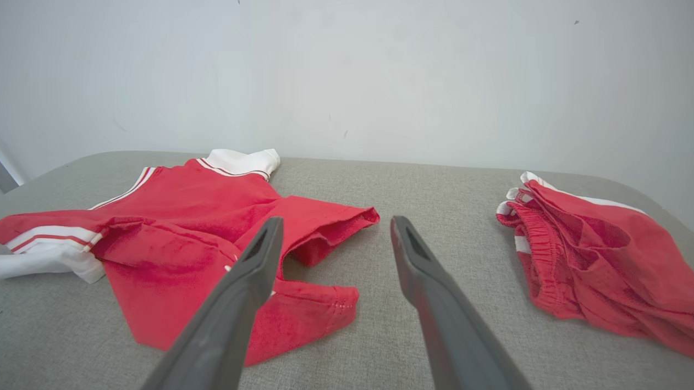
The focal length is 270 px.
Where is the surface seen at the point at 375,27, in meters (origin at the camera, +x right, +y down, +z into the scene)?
(0.048, -0.282, 0.451)

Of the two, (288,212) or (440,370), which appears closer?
(440,370)

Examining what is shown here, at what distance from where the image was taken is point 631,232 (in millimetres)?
226

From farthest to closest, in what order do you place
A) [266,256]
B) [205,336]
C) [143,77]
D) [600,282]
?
1. [143,77]
2. [600,282]
3. [266,256]
4. [205,336]

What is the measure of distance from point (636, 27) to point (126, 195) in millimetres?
788

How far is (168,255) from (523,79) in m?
0.571

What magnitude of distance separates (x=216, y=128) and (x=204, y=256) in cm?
46.7

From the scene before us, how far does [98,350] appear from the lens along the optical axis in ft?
0.645

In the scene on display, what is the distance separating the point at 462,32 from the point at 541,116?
0.211 metres

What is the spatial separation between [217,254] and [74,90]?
73.2 cm

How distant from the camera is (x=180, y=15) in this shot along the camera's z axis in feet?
1.588

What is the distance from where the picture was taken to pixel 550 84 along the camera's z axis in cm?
45.7

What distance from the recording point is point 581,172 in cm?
52.8

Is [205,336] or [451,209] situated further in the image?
[451,209]

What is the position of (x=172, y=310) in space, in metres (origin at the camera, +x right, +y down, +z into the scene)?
(-0.134, 0.089, 0.204)

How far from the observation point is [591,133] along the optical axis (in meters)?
0.489

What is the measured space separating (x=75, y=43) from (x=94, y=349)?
0.683 m

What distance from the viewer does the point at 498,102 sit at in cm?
48.8

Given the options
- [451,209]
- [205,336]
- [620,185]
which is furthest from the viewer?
[620,185]

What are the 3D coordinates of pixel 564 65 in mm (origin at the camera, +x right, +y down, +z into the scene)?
(361, -215, 439)

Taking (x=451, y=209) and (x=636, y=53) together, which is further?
(x=636, y=53)

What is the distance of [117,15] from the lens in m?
0.500

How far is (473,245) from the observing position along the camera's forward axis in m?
0.266
